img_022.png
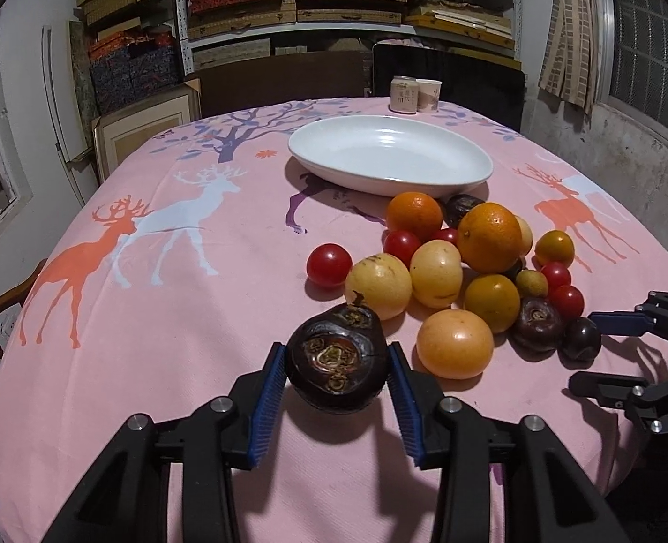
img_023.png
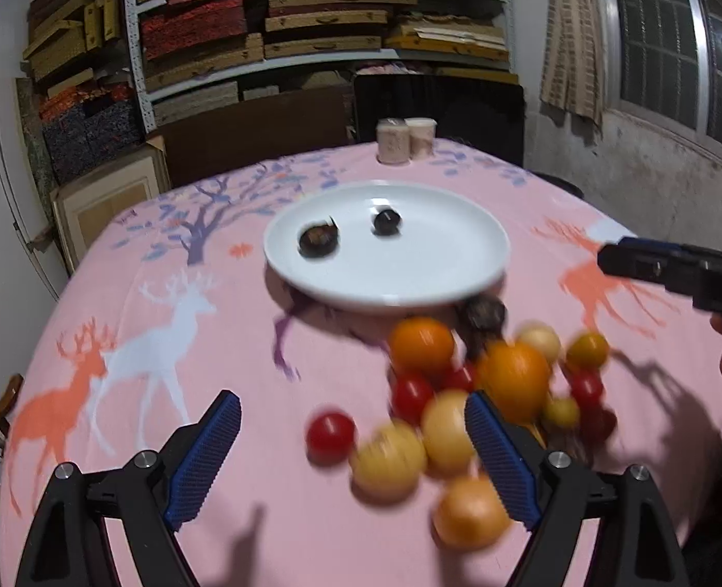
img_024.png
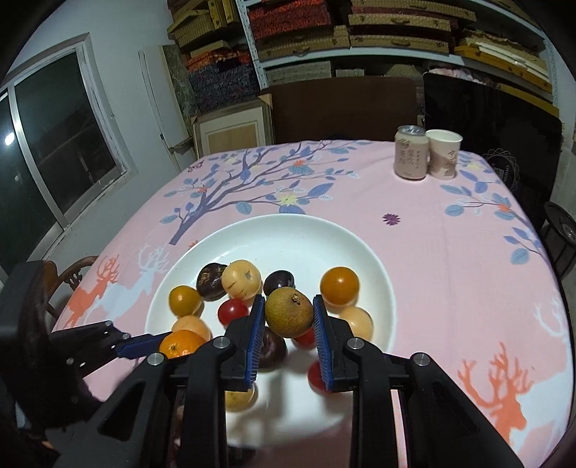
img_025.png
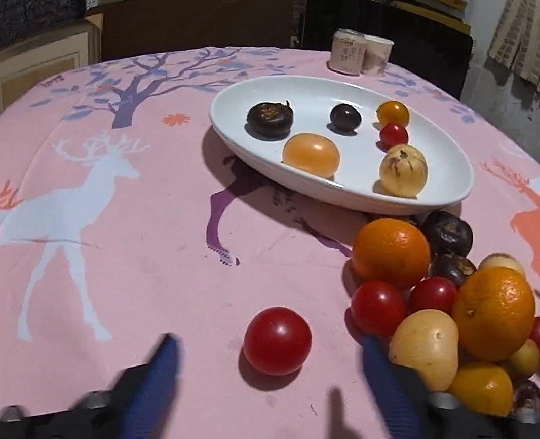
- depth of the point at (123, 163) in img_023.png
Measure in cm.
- ~101.7 centimeters.
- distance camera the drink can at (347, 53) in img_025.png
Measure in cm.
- ~52.9 centimeters.
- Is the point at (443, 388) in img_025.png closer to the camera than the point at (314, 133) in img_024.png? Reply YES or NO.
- YES.
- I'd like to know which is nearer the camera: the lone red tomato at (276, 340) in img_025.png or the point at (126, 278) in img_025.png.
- The lone red tomato at (276, 340) in img_025.png.
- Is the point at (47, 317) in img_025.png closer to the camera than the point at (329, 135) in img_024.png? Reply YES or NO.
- YES.
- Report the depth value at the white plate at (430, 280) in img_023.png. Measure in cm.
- ~29.9 centimeters.
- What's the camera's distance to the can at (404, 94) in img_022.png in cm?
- ~56.0 centimeters.
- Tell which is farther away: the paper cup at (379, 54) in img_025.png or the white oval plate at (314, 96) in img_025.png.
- The paper cup.
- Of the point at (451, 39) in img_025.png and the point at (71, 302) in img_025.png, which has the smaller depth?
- The point at (71, 302) in img_025.png.
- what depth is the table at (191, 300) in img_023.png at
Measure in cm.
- ~30.3 centimeters.
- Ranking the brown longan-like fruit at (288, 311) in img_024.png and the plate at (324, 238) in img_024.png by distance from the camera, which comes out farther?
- The plate.
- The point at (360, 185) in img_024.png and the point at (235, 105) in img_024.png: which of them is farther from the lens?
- The point at (235, 105) in img_024.png.
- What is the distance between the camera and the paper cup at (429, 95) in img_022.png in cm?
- ~57.7 centimeters.
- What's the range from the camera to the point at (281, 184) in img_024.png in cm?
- ~41.9 centimeters.
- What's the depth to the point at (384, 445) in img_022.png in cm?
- ~11.8 centimeters.
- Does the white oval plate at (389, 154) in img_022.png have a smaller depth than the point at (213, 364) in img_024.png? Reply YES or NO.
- NO.
